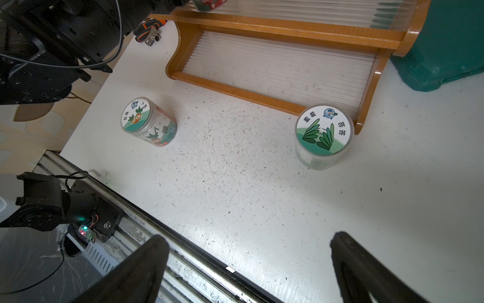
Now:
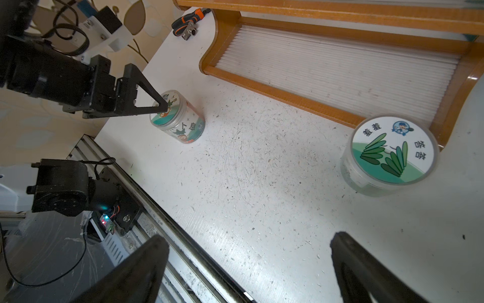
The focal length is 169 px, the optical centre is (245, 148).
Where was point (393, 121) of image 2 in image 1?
[324, 109]
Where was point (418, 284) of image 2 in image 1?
[353, 229]
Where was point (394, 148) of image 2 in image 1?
[325, 129]
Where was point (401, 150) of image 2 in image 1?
[329, 130]
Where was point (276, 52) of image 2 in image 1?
[237, 56]
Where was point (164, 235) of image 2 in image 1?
[148, 233]
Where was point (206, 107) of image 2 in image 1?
[176, 111]
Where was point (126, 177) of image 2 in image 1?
[102, 186]
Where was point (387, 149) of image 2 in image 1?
[320, 130]
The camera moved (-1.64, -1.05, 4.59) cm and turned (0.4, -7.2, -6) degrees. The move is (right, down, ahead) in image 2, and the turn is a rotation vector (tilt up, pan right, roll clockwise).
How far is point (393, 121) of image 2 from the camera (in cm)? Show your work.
Same point in image 1: (324, 109)
Lens distortion: small
Corrected for the turn = (324, 109) rotated by (-0.4, 7.2, 6) degrees = (355, 118)
Parallax in x = 355 - 393 = -38 px
Pixels from centre = 355 - 245 = 110 px
Depth = (focal length × move right - pixels from centre × move ahead) / parallax = (169 × (-1.64) - 110 × 4.59) / (-38) = (-277.16 - 504.9) / (-38) = -782.06 / (-38) = 20.6 cm
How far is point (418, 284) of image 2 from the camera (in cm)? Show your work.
Same point in image 1: (353, 229)
Lens distortion: small, but non-square pixels can throw off triangulation
Depth ≈ 20.9 cm
